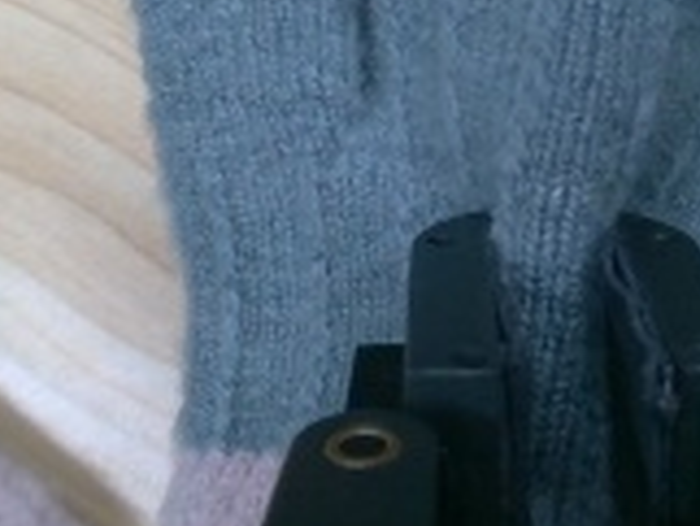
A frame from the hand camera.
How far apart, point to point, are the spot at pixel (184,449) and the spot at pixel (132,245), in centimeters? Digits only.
4.1
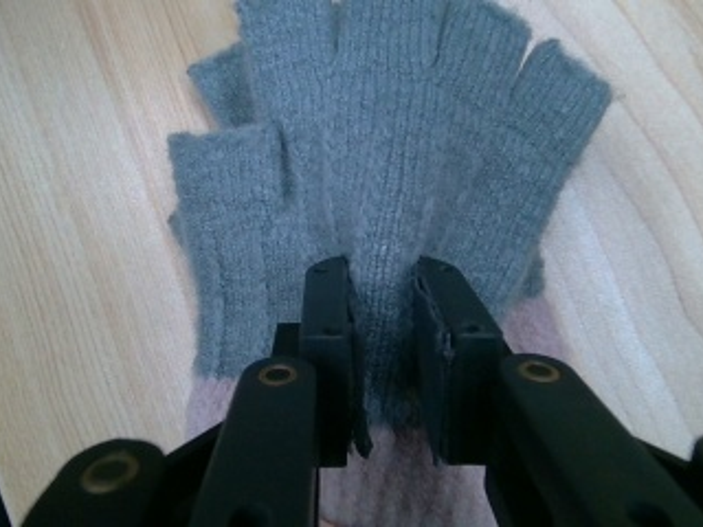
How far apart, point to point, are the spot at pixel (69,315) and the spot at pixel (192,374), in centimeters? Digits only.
4.6
